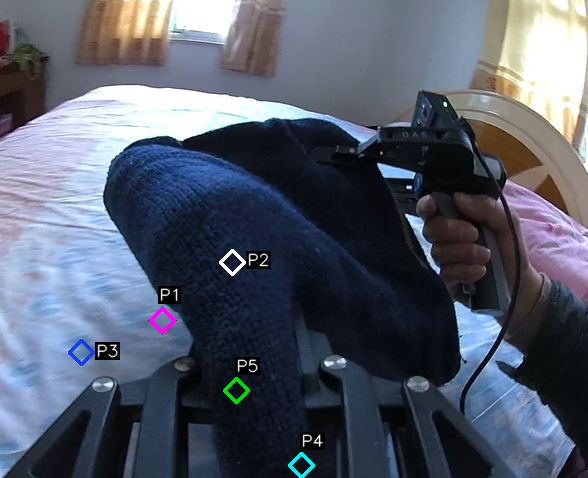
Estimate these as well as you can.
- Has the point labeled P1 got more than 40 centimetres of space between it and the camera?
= No
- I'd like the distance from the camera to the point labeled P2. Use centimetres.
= 8.6
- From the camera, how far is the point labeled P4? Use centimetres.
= 6.1
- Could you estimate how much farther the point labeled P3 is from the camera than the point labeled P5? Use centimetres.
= 7.9
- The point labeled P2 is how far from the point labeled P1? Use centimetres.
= 15.1
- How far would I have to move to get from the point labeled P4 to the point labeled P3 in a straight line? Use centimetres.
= 18.1
